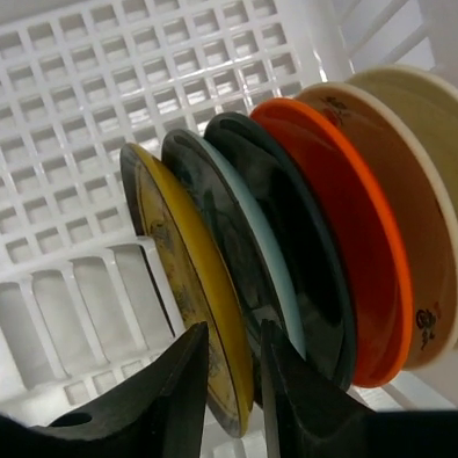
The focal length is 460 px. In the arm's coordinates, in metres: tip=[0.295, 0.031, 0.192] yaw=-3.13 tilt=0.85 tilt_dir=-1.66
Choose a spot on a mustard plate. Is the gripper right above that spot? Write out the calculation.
Mustard plate: at (184, 247)
Where the gripper would land: (230, 324)
Gap right in the picture ≈ -0.016 m
Gap up in the picture ≈ 0.028 m
Picture right, in the arm's axes = (cos(yaw), sin(yaw)) = (cos(-3.13), sin(-3.13)) = (-1.000, -0.012)
Picture up, in the arm's axes = (-sin(yaw), cos(yaw)) = (0.012, -1.000)
Move = gap right * picture right + gap up * picture up = -0.016 * (-1.000, -0.012) + 0.028 * (0.012, -1.000) = (0.016, -0.028) m
Goal = tip + move = (0.295, 0.031) + (0.016, -0.028) = (0.311, 0.003) m
Length of the move = sqrt(0.016^2 + (-0.028)^2) = 0.032 m
Lined up (within 0.02 m)? 0.032 >= 0.02, so no
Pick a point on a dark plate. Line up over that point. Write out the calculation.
Dark plate: at (283, 223)
Where the gripper would land: (230, 324)
Gap right in the picture ≈ 0.021 m
Gap up in the picture ≈ 0.037 m
Picture right, in the arm's axes = (cos(yaw), sin(yaw)) = (cos(-3.13), sin(-3.13)) = (-1.000, -0.012)
Picture up, in the arm's axes = (-sin(yaw), cos(yaw)) = (0.012, -1.000)
Move = gap right * picture right + gap up * picture up = 0.021 * (-1.000, -0.012) + 0.037 * (0.012, -1.000) = (-0.021, -0.037) m
Goal = tip + move = (0.295, 0.031) + (-0.021, -0.037) = (0.274, -0.006) m
Length of the move = sqrt((-0.021)^2 + (-0.037)^2) = 0.043 m
Lined up already (within 0.02 m)? 0.043 >= 0.02, so no
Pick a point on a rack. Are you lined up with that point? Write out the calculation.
Rack: at (52, 107)
Where the gripper would land: (230, 324)
Gap right in the picture ≈ -0.101 m
Gap up in the picture ≈ 0.119 m
Picture right, in the arm's axes = (cos(yaw), sin(yaw)) = (cos(-3.13), sin(-3.13)) = (-1.000, -0.012)
Picture up, in the arm's axes = (-sin(yaw), cos(yaw)) = (0.012, -1.000)
Move = gap right * picture right + gap up * picture up = -0.101 * (-1.000, -0.012) + 0.119 * (0.012, -1.000) = (0.102, -0.118) m
Goal = tip + move = (0.295, 0.031) + (0.102, -0.118) = (0.397, -0.087) m
Length of the move = sqrt(0.102^2 + (-0.118)^2) = 0.156 m
Lined up (within 0.02 m)? 0.156 >= 0.02, so no
